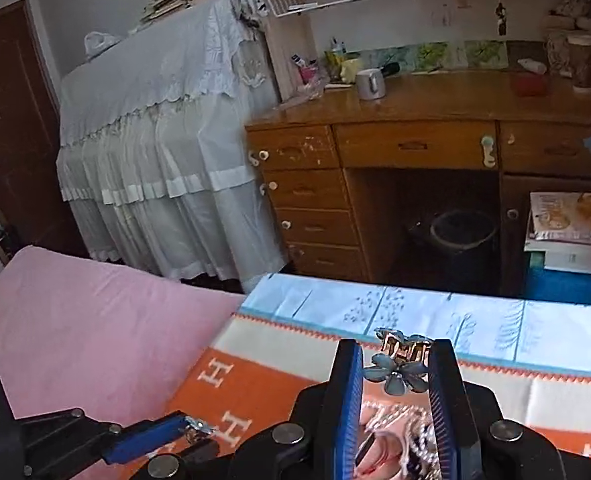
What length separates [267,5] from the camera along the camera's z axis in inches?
51.34

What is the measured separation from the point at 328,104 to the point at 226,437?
1.11m

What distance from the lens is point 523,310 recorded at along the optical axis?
0.49 meters

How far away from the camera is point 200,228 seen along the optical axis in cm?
166.0

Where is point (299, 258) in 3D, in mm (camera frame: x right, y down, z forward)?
(16, 73, 1640)

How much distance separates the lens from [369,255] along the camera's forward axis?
1477 millimetres

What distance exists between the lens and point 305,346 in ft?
1.89

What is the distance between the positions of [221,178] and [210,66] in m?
0.42

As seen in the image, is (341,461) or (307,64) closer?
(341,461)

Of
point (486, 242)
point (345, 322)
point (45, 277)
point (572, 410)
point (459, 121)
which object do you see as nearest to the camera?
point (572, 410)

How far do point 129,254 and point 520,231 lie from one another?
1.86 m

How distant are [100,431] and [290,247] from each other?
1.44m

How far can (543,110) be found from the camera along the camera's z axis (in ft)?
2.92

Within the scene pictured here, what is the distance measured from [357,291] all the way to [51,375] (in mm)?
865

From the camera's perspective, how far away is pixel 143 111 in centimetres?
162.4

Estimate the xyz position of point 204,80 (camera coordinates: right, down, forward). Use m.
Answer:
(-0.356, -0.574, 1.413)

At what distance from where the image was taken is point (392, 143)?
1145 mm

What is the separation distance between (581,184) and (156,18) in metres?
1.78

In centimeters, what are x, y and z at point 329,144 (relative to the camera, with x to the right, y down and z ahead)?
(10.0, -29.7, 125.9)

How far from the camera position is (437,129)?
1045mm

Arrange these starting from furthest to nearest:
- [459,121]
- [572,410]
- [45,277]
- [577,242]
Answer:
[45,277] → [459,121] → [577,242] → [572,410]

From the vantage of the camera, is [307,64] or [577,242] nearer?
[577,242]

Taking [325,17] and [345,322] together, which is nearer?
[345,322]
